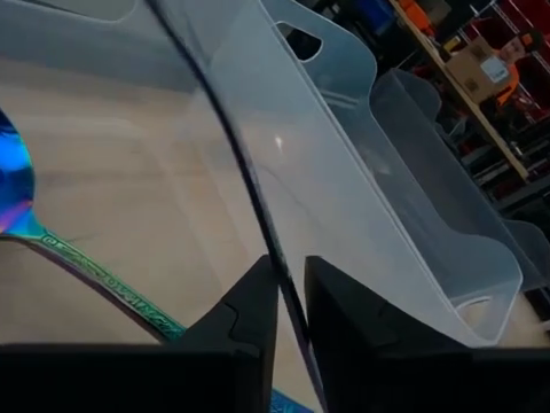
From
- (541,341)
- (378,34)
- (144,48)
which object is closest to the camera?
(144,48)

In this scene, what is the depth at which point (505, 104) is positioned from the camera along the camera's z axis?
2.383 meters

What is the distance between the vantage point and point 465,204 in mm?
268

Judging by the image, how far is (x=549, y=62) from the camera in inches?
128.00

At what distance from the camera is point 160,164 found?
0.180m

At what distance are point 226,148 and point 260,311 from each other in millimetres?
163

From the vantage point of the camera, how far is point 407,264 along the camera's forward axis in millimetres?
132

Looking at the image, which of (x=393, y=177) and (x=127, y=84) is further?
(x=393, y=177)

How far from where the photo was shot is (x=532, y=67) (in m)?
3.274

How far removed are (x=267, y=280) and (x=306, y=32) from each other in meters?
0.201

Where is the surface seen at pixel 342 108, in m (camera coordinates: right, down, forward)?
(0.056, -0.083, 0.317)

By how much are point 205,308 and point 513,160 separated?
2.553 meters

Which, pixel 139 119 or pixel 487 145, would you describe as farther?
pixel 487 145

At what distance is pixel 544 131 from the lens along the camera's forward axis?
6.982 feet

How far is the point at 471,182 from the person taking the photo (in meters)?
0.264

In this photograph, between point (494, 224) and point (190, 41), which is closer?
point (190, 41)

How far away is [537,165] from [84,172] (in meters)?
2.589

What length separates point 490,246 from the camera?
0.783 feet

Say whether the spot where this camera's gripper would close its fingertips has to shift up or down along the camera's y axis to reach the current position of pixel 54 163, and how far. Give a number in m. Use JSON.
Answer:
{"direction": "up", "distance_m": 0.037}

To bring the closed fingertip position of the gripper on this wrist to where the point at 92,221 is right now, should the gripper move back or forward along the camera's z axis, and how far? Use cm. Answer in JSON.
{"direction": "forward", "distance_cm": 3.0}

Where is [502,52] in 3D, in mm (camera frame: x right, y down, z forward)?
(1333, -905, 2219)

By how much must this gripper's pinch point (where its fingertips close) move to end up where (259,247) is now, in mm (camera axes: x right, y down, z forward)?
(-14, 2, 88)

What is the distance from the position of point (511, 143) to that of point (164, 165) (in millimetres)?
2667

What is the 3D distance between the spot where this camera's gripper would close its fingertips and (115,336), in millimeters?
67

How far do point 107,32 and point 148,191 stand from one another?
7.7 cm

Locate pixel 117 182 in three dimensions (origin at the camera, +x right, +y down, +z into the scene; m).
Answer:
(-0.068, -0.010, 0.157)

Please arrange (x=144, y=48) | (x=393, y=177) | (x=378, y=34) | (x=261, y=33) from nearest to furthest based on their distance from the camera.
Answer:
(x=261, y=33) → (x=144, y=48) → (x=393, y=177) → (x=378, y=34)
